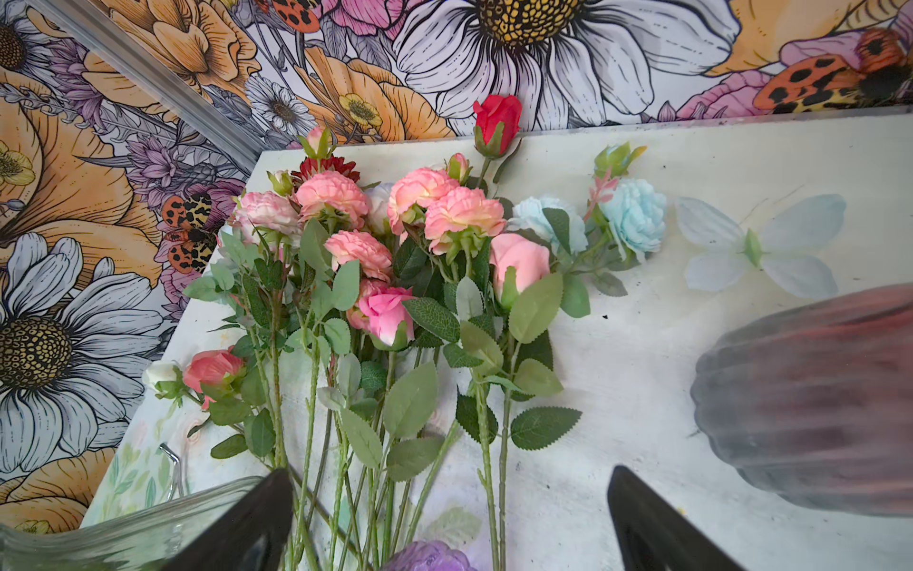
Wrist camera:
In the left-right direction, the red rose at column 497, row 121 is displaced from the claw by 5.1cm right.
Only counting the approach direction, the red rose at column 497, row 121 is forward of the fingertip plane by 33.6cm.
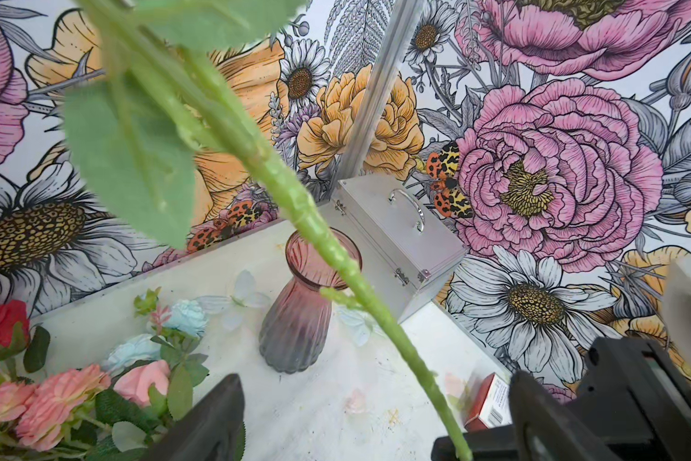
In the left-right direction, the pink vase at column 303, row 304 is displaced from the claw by 10.1cm left.
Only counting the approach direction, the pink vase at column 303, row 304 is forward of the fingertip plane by 25.0cm.
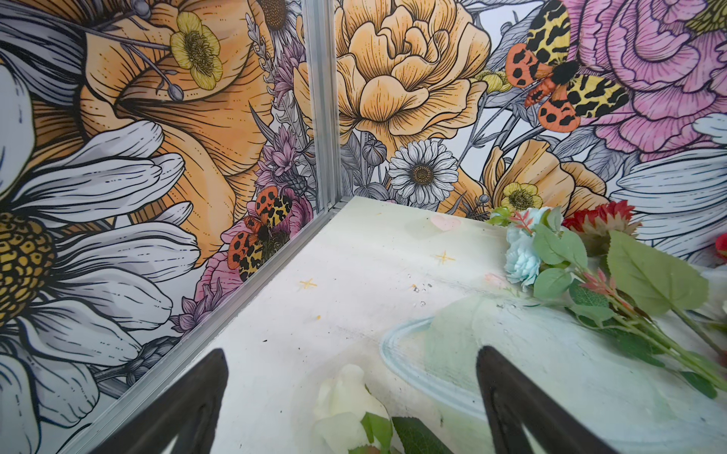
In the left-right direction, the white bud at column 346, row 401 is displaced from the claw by 0.6cm left.
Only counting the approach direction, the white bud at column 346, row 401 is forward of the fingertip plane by 4.2cm.
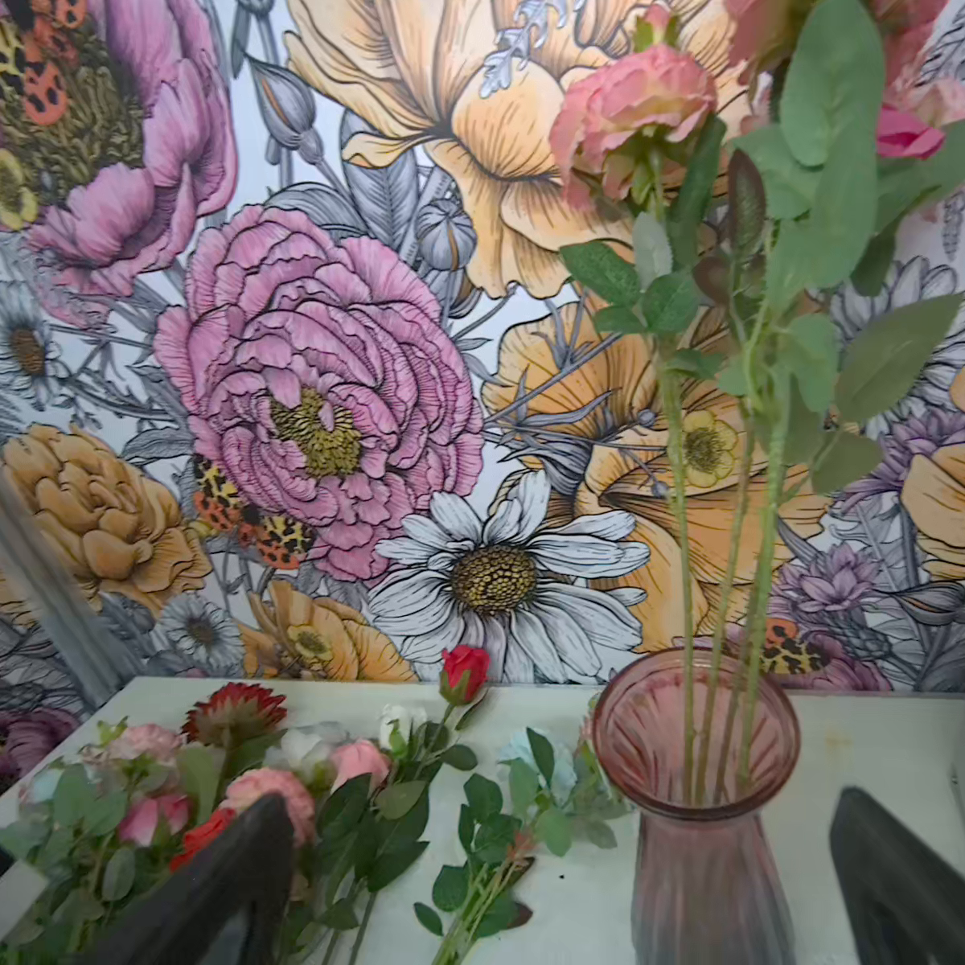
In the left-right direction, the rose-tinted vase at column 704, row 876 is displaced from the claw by 7.3cm right.
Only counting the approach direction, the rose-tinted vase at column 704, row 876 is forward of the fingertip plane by 10.5cm.
